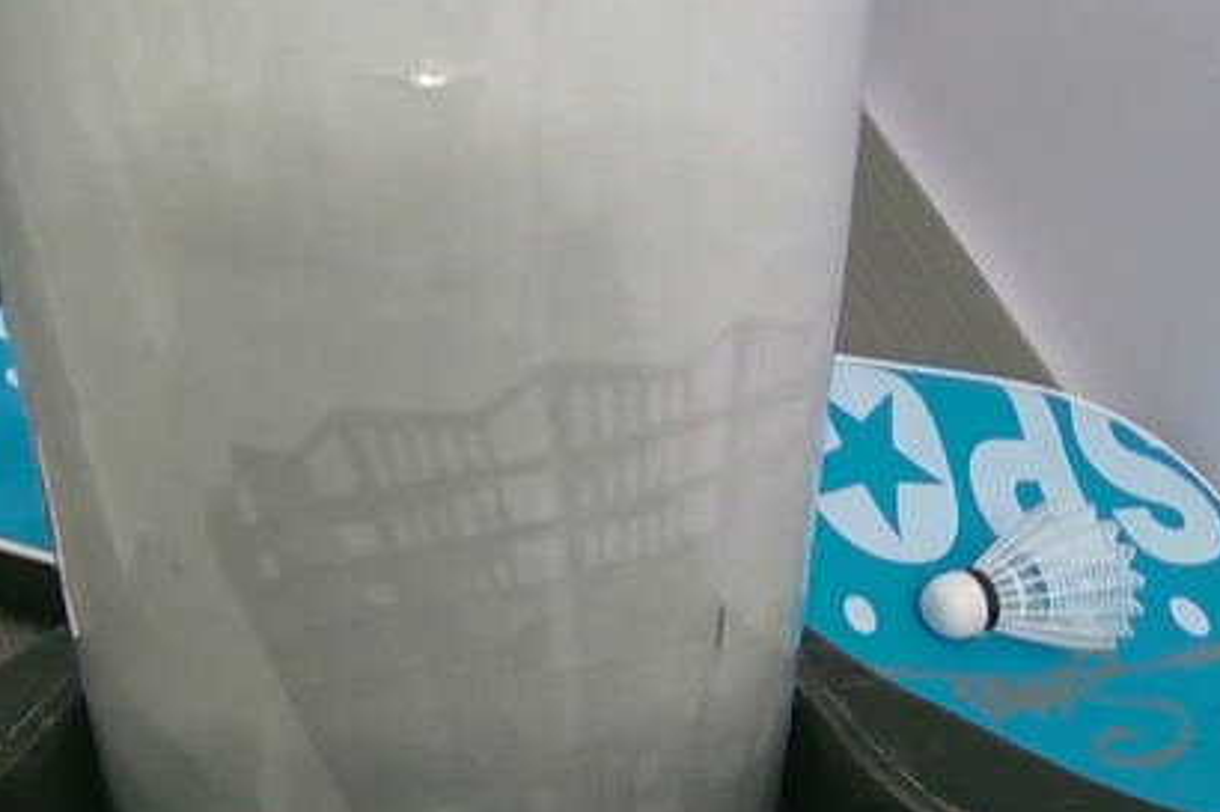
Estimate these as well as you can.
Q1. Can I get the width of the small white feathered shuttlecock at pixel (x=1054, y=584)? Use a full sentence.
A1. The small white feathered shuttlecock at pixel (x=1054, y=584) measures 5.3 cm across.

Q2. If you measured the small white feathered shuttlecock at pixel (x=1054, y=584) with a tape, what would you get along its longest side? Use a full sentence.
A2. The object referred to as the small white feathered shuttlecock at pixel (x=1054, y=584) is roughly 7.4 cm long.

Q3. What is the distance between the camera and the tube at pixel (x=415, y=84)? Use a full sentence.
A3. In this image, the depth of the tube at pixel (x=415, y=84) is roughly 6.0 cm.

